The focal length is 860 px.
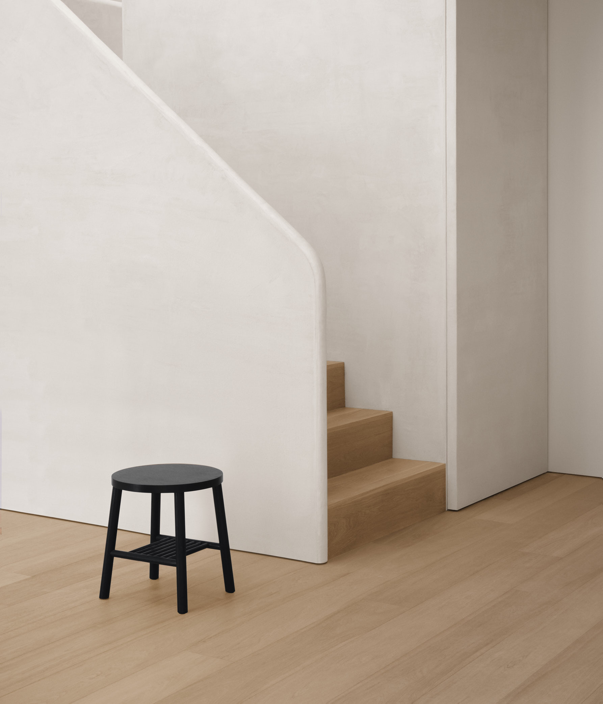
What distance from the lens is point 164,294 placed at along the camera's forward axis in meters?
3.23

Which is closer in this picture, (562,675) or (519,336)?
(562,675)

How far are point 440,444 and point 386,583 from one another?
39.8 inches

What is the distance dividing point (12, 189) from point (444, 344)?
192 cm

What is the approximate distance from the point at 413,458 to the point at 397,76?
1.62 metres

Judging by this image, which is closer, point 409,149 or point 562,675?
point 562,675

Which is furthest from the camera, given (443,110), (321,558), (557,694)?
(443,110)

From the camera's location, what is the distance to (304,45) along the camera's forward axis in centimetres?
382

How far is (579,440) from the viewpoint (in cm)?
421

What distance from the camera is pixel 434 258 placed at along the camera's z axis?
356 cm

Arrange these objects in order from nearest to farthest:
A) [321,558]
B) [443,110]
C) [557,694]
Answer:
[557,694]
[321,558]
[443,110]

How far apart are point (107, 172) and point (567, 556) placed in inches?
87.1

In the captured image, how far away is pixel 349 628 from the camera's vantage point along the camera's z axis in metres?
2.39

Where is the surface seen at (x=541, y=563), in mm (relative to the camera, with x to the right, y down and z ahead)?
(821, 724, 2934)

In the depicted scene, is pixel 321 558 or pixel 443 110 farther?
pixel 443 110

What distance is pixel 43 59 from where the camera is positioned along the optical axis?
3.41m

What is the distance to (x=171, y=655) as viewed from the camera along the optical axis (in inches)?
87.4

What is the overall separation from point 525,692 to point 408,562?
963mm

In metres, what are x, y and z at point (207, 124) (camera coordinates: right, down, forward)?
(-0.46, -1.11, 4.17)

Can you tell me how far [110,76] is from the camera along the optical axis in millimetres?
3238

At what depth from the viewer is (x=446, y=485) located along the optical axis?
3625mm

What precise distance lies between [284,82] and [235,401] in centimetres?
163

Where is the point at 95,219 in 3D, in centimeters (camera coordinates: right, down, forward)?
(-81, -52, 336)
